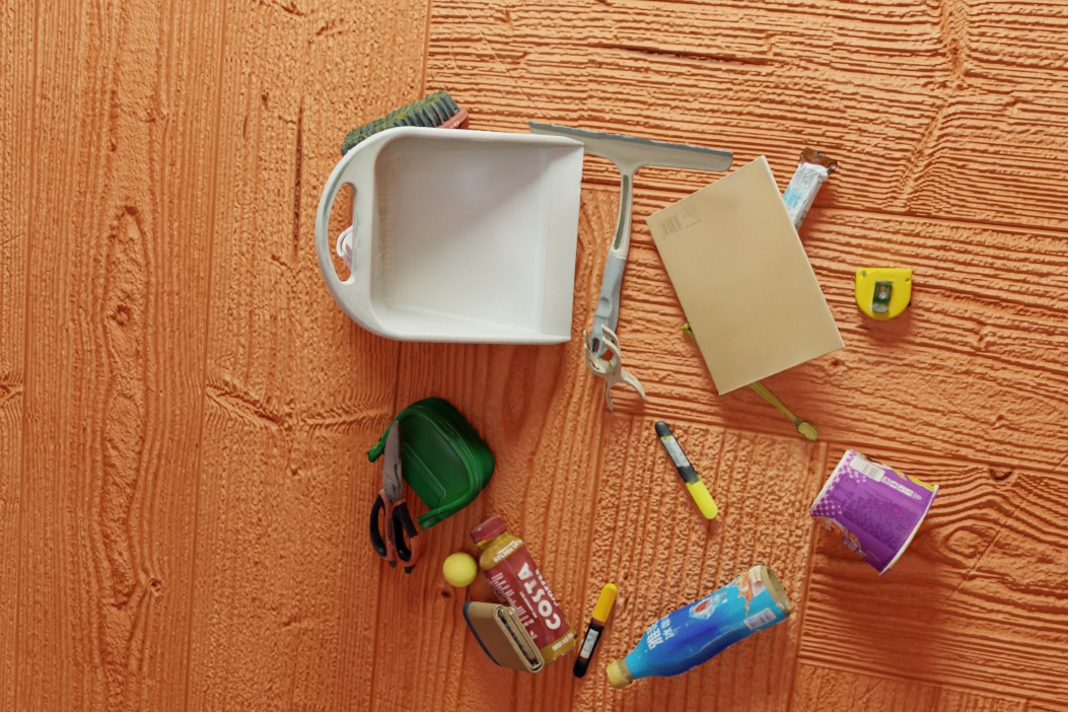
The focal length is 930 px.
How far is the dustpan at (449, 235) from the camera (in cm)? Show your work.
Edge pixels: (314, 235), (577, 235)
True size ~ 26.0 cm
Apparent size = 577 - 314 = 263 px
Distance = focal length * true size / apparent size = 930 * 26.0 / 263 = 91.9 cm
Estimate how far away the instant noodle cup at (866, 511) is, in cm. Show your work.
Edge pixels: (937, 486), (880, 574)
True size ~ 10.9 cm
Apparent size = sqrt((937 - 880)**2 + (574 - 486)**2) = 105 px
Distance = focal length * true size / apparent size = 930 * 10.9 / 105 = 96.5 cm
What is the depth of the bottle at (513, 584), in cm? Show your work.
Edge pixels: (473, 529), (550, 663)
True size ~ 17.8 cm
Apparent size = sqrt((550 - 473)**2 + (663 - 529)**2) = 155 px
Distance = focal length * true size / apparent size = 930 * 17.8 / 155 = 106.8 cm
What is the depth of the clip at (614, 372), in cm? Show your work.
Edge pixels: (606, 326), (642, 399)
True size ~ 8.9 cm
Apparent size = sqrt((642 - 606)**2 + (399 - 326)**2) = 81 px
Distance = focal length * true size / apparent size = 930 * 8.9 / 81 = 102.2 cm
